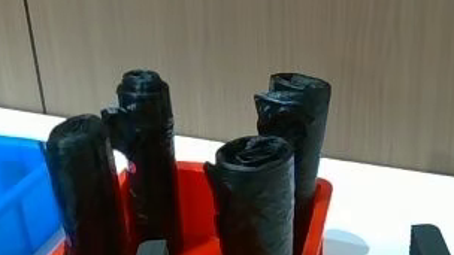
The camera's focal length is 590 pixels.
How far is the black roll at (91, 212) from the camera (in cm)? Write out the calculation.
Real size ≈ 3.6 cm
Opposite edges: (62, 217), (119, 209)
Size in the image = √((119 − 62)² + (217 − 209)²) = 58 px
Distance from the camera = focal length × real size ÷ size in the image = 590 × 3.6 ÷ 58 = 36.6 cm
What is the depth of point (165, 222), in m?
0.49
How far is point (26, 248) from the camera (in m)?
0.50
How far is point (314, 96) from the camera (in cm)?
42.7
